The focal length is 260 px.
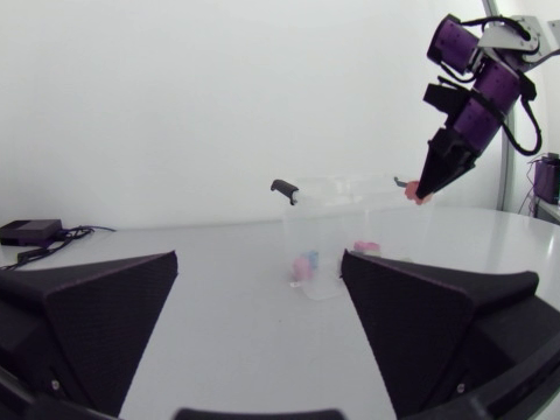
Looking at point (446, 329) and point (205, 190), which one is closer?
point (446, 329)

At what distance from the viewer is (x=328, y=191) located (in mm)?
520

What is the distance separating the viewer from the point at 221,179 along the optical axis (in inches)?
30.15

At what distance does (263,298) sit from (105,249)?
455 millimetres

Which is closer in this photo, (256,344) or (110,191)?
(256,344)

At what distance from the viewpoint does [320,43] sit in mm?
723

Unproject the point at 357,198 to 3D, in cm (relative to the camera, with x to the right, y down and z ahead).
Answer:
(10.4, -1.4, 34.4)

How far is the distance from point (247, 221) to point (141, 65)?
585 mm

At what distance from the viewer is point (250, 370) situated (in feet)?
0.88

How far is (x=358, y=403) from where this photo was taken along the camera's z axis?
214 millimetres

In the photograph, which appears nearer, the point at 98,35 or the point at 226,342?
the point at 226,342

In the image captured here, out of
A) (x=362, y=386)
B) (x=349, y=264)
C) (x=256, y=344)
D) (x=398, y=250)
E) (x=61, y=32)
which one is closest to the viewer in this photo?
(x=349, y=264)

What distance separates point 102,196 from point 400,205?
80.1cm

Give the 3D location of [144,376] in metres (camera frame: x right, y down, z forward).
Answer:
(-0.153, 0.200, 0.236)

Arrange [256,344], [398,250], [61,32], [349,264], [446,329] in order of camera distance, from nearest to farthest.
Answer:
1. [446,329]
2. [349,264]
3. [256,344]
4. [398,250]
5. [61,32]

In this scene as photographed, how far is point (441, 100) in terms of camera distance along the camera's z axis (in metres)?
0.26

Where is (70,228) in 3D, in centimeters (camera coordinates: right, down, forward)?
(-69.6, 7.6, 68.4)

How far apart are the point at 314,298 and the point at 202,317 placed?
0.583ft

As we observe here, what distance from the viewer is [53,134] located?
0.59 metres

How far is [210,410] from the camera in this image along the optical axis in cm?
20.7

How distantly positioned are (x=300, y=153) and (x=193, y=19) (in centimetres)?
54.4

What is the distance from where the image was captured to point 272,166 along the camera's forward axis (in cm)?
79.2

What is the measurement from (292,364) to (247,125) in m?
0.65
